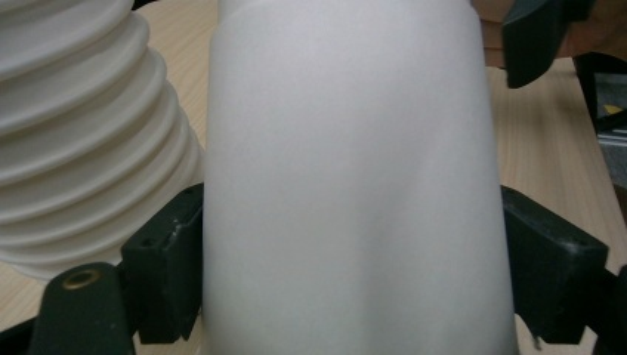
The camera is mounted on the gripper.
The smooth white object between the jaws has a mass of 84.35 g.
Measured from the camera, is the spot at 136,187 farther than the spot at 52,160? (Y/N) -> Y.
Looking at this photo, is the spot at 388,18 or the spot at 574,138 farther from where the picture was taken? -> The spot at 574,138.
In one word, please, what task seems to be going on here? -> Grasping
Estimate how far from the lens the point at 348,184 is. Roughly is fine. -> 2 inches.
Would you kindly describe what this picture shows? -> A smooth white cylindrical object fills the middle of the view between black gripper jaws, with a ribbed white object to the left and a pale wood-grain surface behind.
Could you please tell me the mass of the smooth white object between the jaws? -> 84.35 g
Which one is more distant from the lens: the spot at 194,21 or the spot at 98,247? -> The spot at 194,21.
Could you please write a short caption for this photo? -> A robot gripper's black jaws hold a smooth white cylindrical object above a light wood-grain surface.
